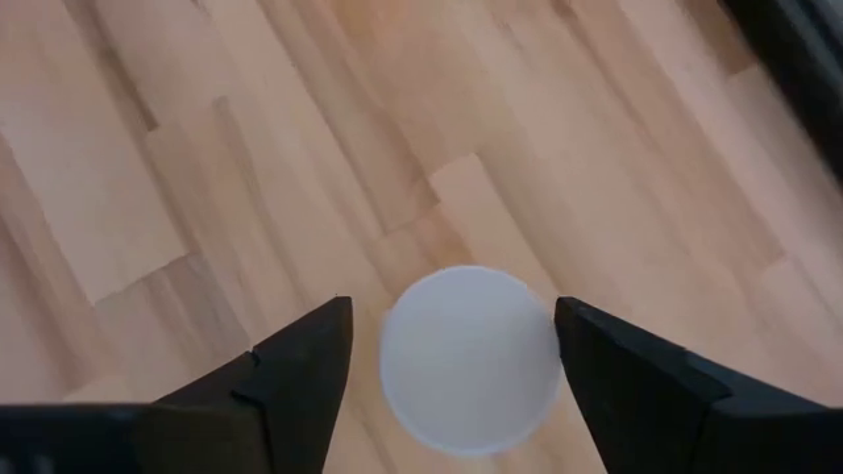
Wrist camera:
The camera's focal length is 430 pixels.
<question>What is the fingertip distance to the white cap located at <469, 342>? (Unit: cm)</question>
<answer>0.9 centimetres</answer>
